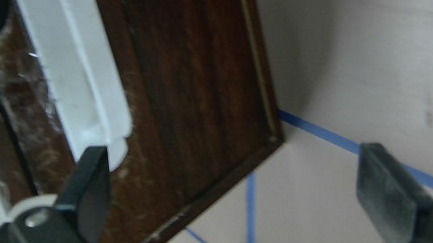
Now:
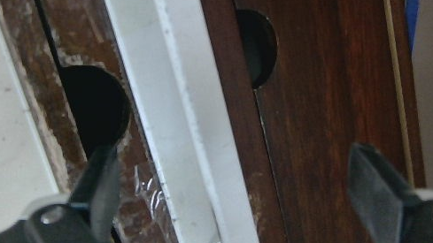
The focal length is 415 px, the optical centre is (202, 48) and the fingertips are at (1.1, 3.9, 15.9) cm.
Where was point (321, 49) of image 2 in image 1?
out of view
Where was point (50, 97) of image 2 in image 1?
out of view
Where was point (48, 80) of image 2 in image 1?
out of view
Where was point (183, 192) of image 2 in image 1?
[63, 76]
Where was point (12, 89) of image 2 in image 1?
out of view
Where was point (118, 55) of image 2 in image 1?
out of view
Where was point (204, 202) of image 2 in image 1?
[83, 87]
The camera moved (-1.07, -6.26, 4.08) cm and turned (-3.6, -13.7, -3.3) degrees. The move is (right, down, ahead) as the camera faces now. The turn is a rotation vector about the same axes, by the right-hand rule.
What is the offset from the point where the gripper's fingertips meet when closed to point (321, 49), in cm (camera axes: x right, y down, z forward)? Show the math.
Match in image 1: out of view, so can't triangulate
Depth ≈ 21.3 cm
Right of the camera = (x - centre x) * depth / focal length = (321 - 202) * 21.3 / 415 = 6.1 cm
Down from the camera = (y - centre y) * depth / focal length = (49 - 48) * 21.3 / 415 = 0.1 cm
From the fingertips = (right, down, depth) - fingertips = (6.1, 0.1, 21.3) - (1.1, 3.9, 15.9) = (5.0, -3.8, 5.4) cm
Between the fingers? no
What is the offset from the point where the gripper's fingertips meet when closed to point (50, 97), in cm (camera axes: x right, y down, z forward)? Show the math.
Match in image 1: out of view, so can't triangulate
Depth ≈ 15.0 cm
Right of the camera = (x - centre x) * depth / focal length = (50 - 202) * 15.0 / 415 = -5.5 cm
Down from the camera = (y - centre y) * depth / focal length = (97 - 48) * 15.0 / 415 = 1.8 cm
From the fingertips = (right, down, depth) - fingertips = (-5.5, 1.8, 15.0) - (1.1, 3.9, 15.9) = (-6.6, -2.1, -0.9) cm
Between the fingers? no
